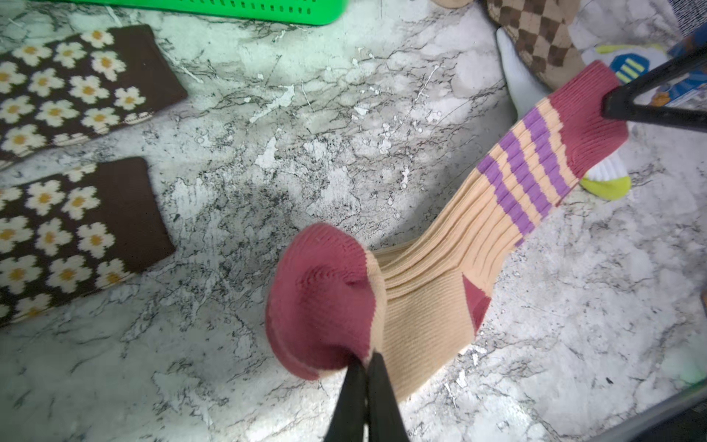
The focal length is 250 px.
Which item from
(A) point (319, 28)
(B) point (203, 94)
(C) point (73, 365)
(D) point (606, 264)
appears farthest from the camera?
(D) point (606, 264)

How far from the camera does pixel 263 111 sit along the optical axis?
19.7 cm

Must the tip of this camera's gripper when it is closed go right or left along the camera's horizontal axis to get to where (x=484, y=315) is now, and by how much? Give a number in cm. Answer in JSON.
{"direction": "right", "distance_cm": 9.9}

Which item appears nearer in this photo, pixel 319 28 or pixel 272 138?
pixel 272 138

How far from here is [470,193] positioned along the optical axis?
190 millimetres

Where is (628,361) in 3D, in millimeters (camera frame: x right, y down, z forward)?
(253, 121, 232)

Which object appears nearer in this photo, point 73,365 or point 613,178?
point 73,365

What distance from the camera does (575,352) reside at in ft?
0.73

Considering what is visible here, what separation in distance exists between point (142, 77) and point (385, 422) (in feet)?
0.81

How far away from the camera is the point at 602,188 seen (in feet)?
0.80

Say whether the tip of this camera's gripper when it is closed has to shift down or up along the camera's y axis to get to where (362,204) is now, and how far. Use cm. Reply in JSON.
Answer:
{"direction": "up", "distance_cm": 6.6}

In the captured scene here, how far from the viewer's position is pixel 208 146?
18.3cm

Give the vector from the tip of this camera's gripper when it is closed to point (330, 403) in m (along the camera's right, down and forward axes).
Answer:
(-0.021, 0.064, 0.074)

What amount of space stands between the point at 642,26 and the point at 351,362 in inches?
22.40

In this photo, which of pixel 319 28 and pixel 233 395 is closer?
pixel 233 395

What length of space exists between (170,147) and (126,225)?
0.189ft

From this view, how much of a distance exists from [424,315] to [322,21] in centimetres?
24.1

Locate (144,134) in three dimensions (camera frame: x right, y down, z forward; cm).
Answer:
(-15.4, -6.0, 17.5)

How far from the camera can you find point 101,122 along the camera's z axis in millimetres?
162

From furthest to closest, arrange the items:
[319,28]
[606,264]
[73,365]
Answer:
[606,264], [319,28], [73,365]

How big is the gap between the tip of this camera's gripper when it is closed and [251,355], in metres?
0.10

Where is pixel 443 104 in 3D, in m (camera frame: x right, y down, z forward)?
(0.080, -0.110, 0.241)

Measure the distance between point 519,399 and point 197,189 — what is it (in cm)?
29.1

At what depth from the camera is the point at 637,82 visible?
6.31 inches

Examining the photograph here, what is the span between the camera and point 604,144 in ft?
0.61

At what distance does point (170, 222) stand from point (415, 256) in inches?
6.82

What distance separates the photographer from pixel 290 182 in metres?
0.19
